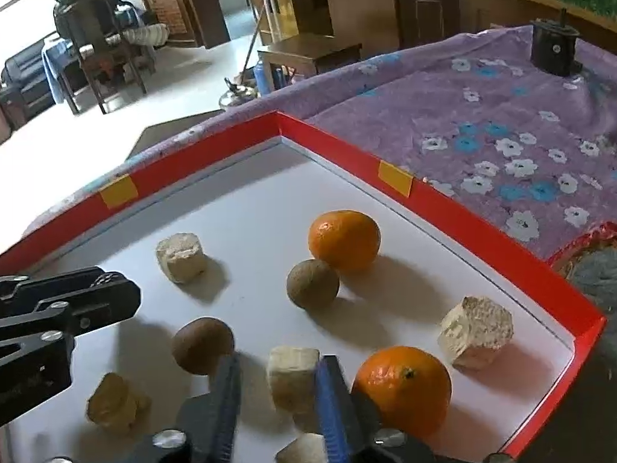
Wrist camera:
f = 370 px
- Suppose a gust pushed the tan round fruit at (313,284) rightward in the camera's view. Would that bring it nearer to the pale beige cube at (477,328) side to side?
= yes
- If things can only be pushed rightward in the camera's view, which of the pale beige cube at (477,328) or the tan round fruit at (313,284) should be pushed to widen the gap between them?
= the pale beige cube
